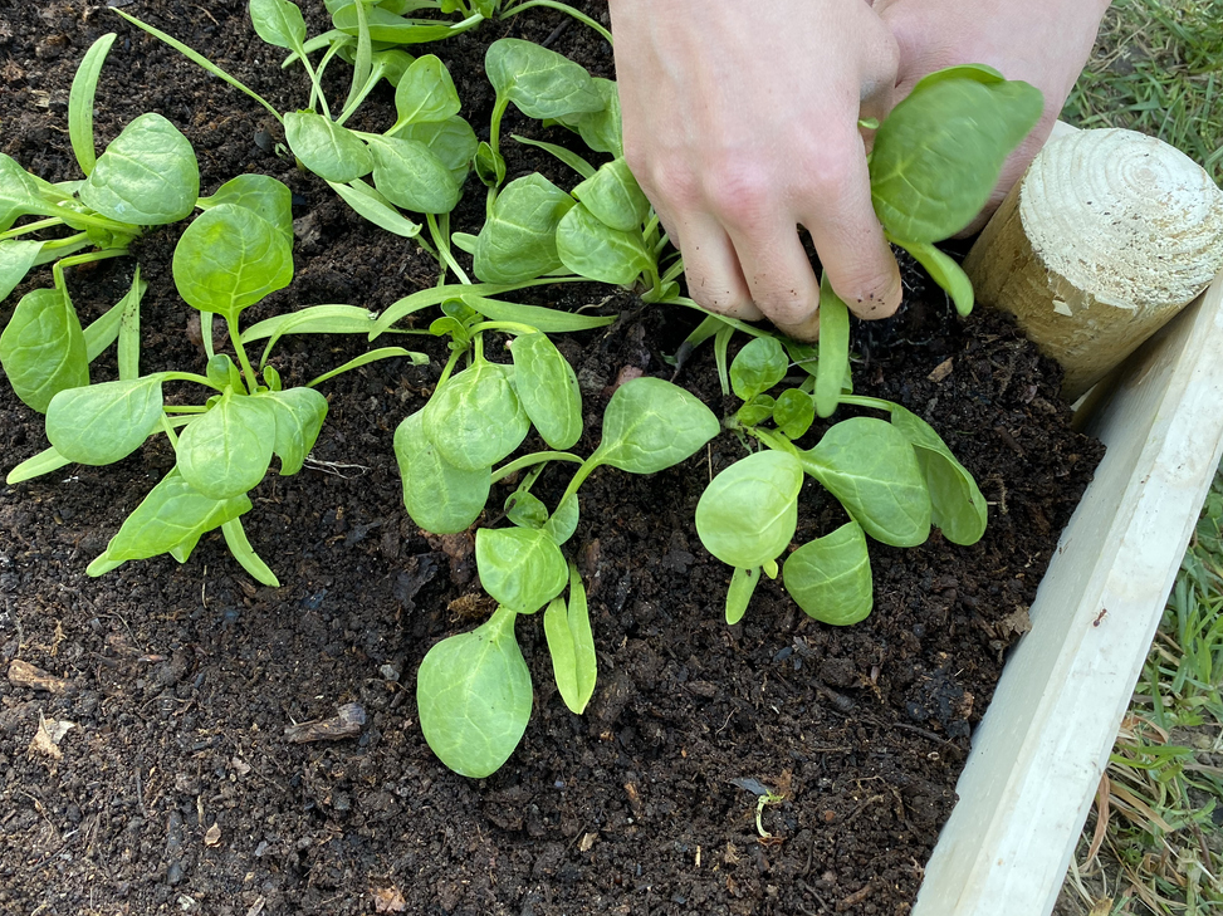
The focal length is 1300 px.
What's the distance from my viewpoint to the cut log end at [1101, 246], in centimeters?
36.5 cm.

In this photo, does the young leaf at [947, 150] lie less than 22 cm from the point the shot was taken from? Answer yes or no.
No.

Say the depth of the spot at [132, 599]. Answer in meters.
0.429 m.

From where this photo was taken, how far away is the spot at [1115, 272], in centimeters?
37.0 cm.

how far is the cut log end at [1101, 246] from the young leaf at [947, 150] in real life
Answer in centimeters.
7.3 cm.

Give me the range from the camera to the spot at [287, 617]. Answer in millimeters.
427 mm.

